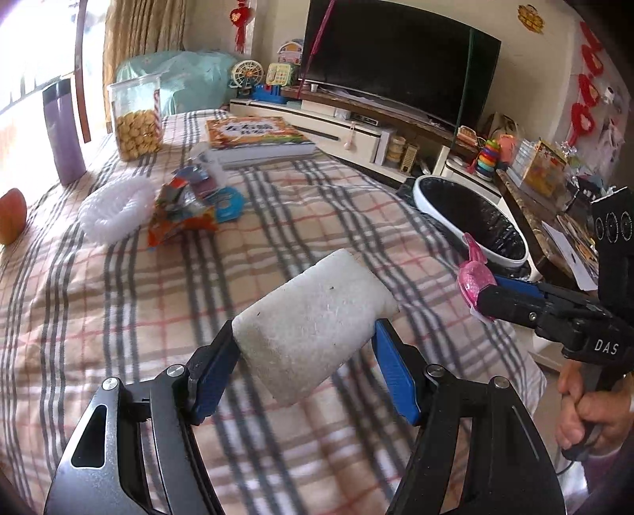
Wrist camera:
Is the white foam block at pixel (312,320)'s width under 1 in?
No.
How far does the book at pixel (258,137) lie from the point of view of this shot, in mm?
348 mm.
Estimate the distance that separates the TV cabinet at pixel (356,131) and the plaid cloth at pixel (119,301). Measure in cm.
144 cm.
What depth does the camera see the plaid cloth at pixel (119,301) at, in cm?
15 cm.
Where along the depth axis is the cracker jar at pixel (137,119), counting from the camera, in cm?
28 cm.
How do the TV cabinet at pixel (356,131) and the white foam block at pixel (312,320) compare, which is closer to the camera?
The white foam block.
